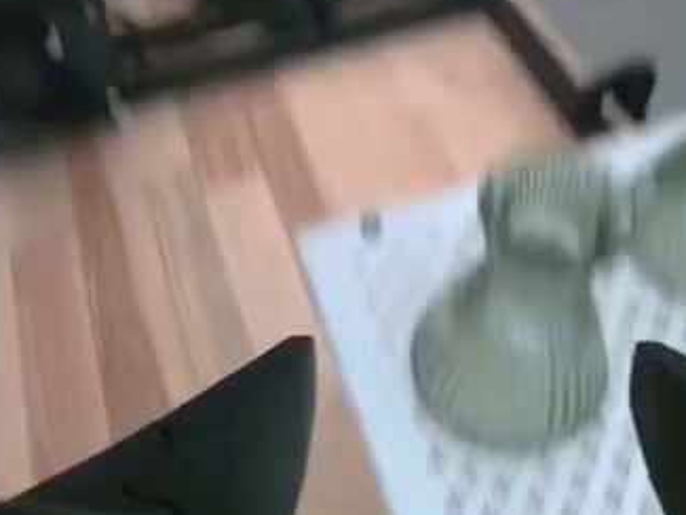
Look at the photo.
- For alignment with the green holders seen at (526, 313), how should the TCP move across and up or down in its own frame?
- 2.4 cm right, then 3.8 cm down
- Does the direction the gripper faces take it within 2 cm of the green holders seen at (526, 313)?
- no
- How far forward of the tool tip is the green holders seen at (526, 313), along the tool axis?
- 9.5 cm
